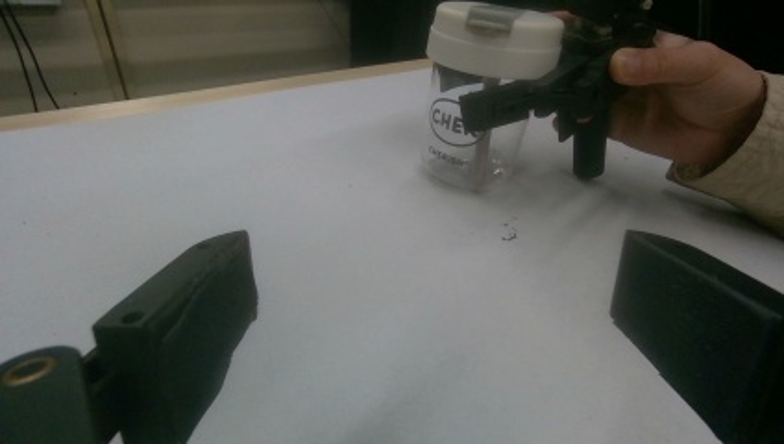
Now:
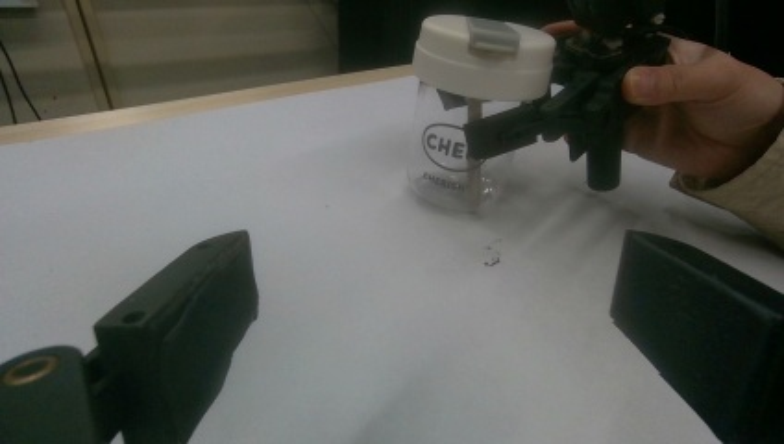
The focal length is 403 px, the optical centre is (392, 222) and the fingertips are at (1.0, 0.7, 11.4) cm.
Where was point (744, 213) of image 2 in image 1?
[733, 200]
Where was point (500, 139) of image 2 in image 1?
[493, 112]
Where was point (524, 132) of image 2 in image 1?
[517, 106]
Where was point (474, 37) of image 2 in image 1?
[470, 15]
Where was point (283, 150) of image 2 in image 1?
[301, 136]
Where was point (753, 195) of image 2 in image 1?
[739, 182]
